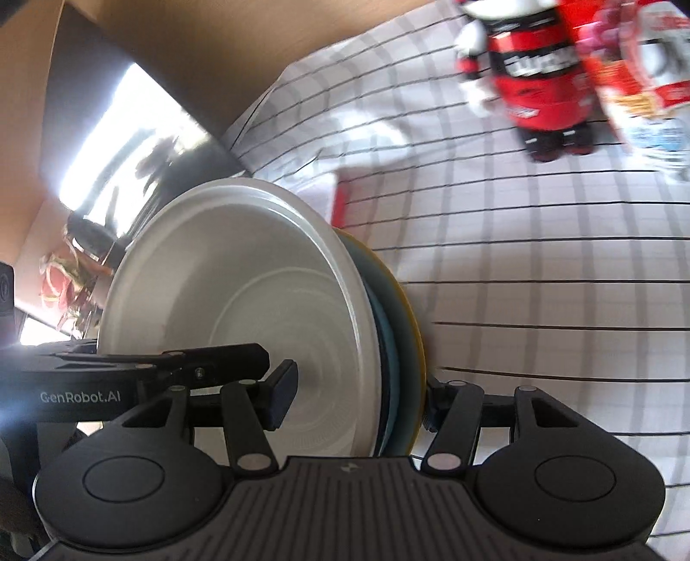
Point 381,237 has a depth from the camera of 34.8 cm.
For point 244,320 versus point 486,55, the deeper object is point 486,55.
Point 329,328 has a depth from the camera of 13.6 cm.
The camera sees point 204,130 at a depth of 35.9 cm.
Of point 564,270 and point 233,145, the one with the larger depth is point 233,145.
Measured in 3D, the distance from point 244,320 to point 204,130 is 33.8 cm.
Between point 381,237 and point 486,55, the distance is 22.0 cm.
